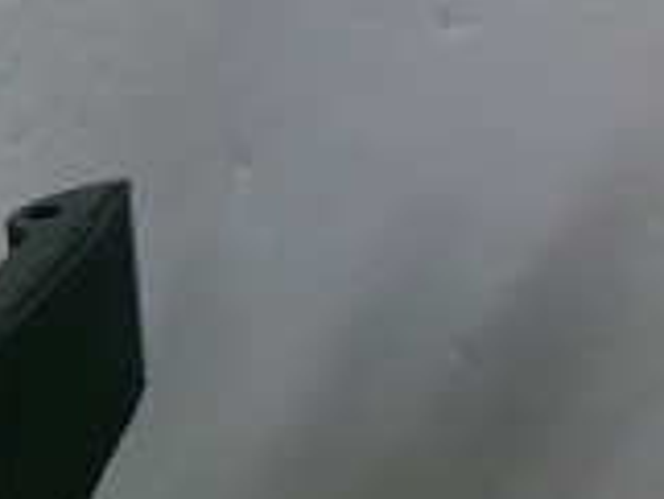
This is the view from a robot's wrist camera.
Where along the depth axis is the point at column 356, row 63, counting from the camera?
about 0.128 m
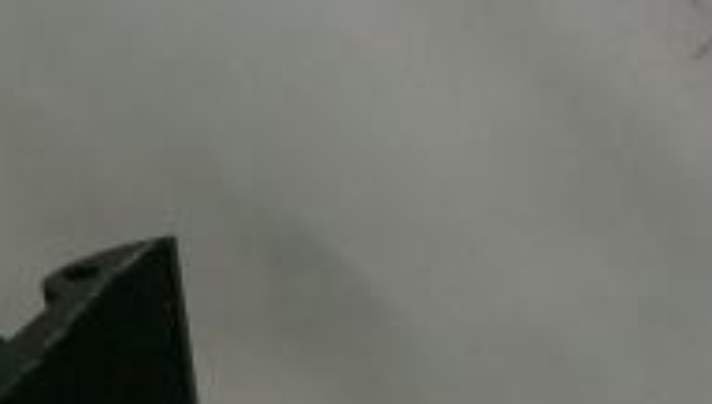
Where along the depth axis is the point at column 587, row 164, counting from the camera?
about 0.107 m
